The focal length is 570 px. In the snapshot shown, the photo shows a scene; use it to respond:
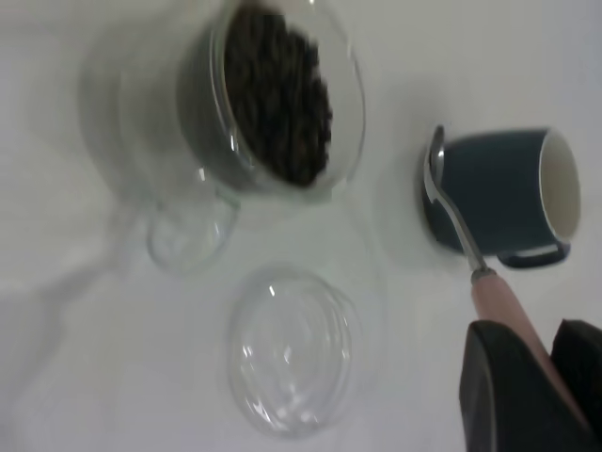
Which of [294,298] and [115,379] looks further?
[294,298]

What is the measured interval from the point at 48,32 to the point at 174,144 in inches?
2.76

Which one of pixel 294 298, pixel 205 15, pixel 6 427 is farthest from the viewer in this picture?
pixel 294 298

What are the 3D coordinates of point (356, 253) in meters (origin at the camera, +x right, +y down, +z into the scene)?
(0.032, 0.014, 0.378)

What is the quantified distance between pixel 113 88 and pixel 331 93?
0.10 metres

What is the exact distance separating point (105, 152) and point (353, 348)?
19.6 centimetres

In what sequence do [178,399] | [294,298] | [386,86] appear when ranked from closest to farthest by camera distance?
[178,399] < [294,298] < [386,86]

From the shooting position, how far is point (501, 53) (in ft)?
1.86

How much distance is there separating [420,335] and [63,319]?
26.5 cm

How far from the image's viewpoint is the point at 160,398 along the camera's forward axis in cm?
26.6

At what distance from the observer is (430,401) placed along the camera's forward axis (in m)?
0.42

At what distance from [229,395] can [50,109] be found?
159mm

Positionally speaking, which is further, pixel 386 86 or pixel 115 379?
pixel 386 86

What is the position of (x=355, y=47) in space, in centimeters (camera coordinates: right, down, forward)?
(3.3, -12.7, 39.7)

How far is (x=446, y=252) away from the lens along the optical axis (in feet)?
1.51

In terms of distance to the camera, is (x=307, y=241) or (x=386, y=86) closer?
(x=307, y=241)

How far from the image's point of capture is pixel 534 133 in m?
0.40

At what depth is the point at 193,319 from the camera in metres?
0.28

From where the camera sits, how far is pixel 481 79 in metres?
0.53

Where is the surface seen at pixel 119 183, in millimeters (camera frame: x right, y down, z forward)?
(-84, -22, 260)

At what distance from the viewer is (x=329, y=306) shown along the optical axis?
0.35 meters

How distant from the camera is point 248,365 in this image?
0.999 ft

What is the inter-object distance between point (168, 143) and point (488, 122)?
13.83 inches
